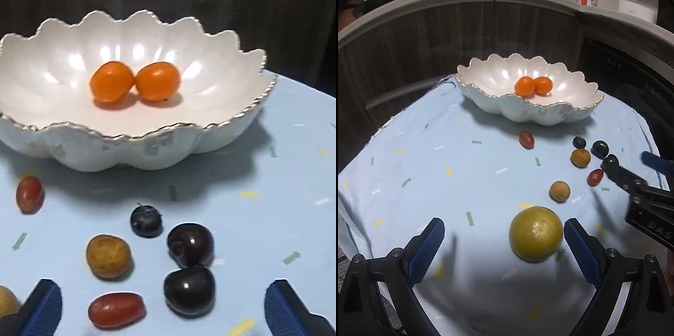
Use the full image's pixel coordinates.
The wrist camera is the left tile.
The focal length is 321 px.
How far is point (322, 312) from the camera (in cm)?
16.8
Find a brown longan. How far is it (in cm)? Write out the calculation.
Pixel: (107, 256)
Opposite edges: (85, 257), (131, 257)
Span in the image = 131 − 85 = 46 px
True span ≈ 2.6 cm
Distance = focal length × true span / span in the image = 321 × 2.6 / 46 = 18.1 cm
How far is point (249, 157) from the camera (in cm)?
27.5
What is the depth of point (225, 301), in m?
0.17
